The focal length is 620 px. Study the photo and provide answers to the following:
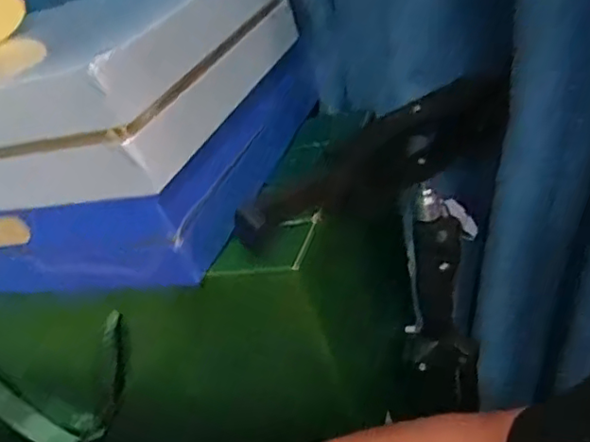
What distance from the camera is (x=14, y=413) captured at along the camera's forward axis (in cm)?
54.7

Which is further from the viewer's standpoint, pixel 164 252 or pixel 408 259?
pixel 408 259

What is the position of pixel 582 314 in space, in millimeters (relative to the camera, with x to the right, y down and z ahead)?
(258, 83, 557)

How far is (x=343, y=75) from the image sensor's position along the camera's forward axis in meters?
0.57

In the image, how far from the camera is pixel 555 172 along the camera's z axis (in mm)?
493

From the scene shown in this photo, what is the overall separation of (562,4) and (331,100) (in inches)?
10.44

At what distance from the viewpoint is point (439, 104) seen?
1.436 ft

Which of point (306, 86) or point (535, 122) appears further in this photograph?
point (306, 86)

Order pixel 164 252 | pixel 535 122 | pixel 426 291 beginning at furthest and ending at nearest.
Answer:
pixel 426 291, pixel 535 122, pixel 164 252

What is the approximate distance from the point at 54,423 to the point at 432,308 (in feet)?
1.15

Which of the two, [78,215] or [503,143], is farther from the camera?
[503,143]

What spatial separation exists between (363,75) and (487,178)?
0.512 ft

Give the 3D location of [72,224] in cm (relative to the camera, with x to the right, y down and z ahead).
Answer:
(-14.6, 0.2, 40.9)

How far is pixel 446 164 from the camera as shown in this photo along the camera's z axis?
1.550 ft

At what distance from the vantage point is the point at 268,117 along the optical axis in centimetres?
60.2

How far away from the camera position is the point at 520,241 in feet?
1.78

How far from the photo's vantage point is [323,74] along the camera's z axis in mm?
582

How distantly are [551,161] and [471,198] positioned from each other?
68 mm

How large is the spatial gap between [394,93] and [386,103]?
0.02m

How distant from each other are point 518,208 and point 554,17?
174 mm

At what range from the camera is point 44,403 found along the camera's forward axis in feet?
1.84

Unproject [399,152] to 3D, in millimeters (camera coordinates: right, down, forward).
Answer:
(78, -51, 466)

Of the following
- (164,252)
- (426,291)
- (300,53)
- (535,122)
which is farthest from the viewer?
(300,53)
